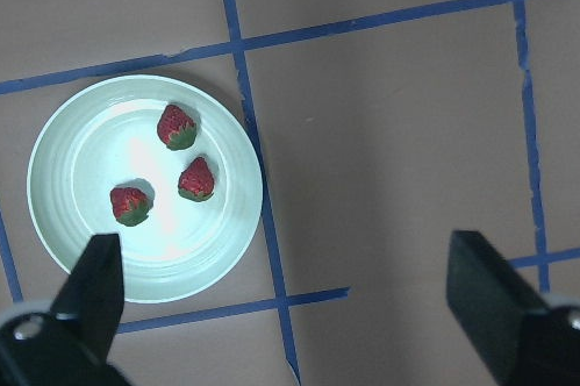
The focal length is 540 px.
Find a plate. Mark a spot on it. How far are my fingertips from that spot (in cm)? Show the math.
Where the fingertips would meet: at (284, 246), depth ≈ 15.9 cm
Plate: at (100, 144), depth ≈ 46.8 cm
Ahead = object depth - fingertip depth = 46.8 - 15.9 = 30.9 cm
Right of the fingertips ≈ -13.6 cm
Down from the fingertips ≈ -1.3 cm
Distance = sqrt(ahead^2 + right^2 + down^2) = sqrt(30.9^2 + (-13.6)^2 + (-1.3)^2) = 33.8 cm
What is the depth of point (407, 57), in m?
0.461
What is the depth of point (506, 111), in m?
0.468
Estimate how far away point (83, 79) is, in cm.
46.5
